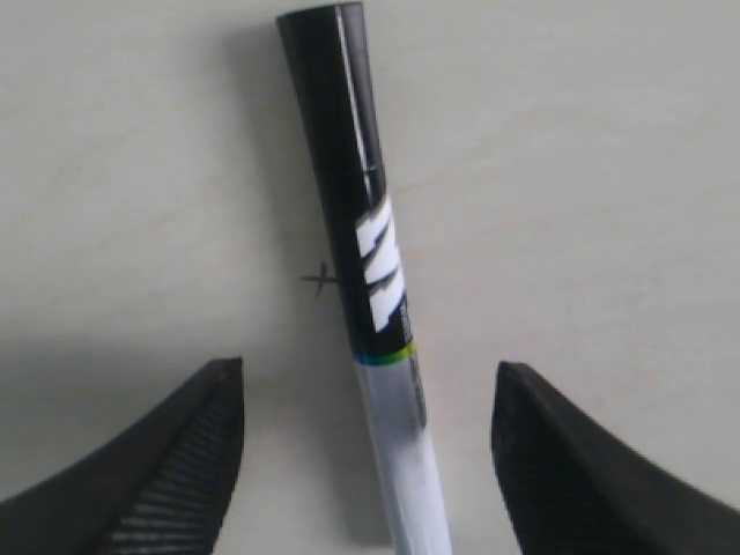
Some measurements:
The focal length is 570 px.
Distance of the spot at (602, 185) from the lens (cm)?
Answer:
12 centimetres.
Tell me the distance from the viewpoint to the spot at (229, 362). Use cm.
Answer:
11 centimetres.
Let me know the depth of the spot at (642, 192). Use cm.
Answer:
12 centimetres.
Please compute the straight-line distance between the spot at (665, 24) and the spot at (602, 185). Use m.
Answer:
0.03 metres.
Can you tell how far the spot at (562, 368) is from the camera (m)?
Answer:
0.14 metres.
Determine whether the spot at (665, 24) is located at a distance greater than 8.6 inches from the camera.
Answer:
No.
